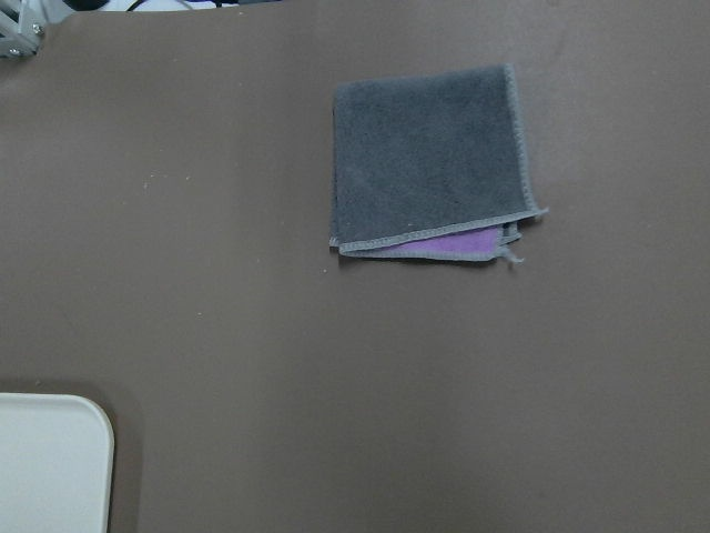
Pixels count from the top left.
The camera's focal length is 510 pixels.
The point at (215, 351) is how far from the camera? Measure in cm. Use a full sentence.
The point at (215, 351) has a depth from the camera of 35.6 centimetres.
Give the depth of the point at (315, 100) relative to the camera. Measure in cm. Use a full sentence.
The range from the camera to the point at (315, 100) is 37.3 centimetres.
Say the depth of the point at (163, 445). Measure in cm. Use a full sentence.
The camera is separated from the point at (163, 445) by 35.1 centimetres.
What distance separates the point at (127, 512) from the camera? Measure in cm. Use a full sentence.
Along the camera's viewing axis, the point at (127, 512) is 34.8 centimetres out.
I need to know: is the point at (620, 229) over 70 centimetres from the camera? Yes or no?
no
what depth is the point at (162, 399) at
Measure in cm. Use a full sentence.
The depth of the point at (162, 399) is 35.6 centimetres.
The point at (215, 351) to the point at (162, 399), how far? Measure in cm. Use a full sentence.
The direct distance between the point at (215, 351) and the point at (162, 399) works out to 5.0 centimetres.
Along the viewing direction, how far away is the point at (460, 441)? Measure in cm. Use a full sentence.
The distance between the camera and the point at (460, 441) comes out to 31.9 centimetres.
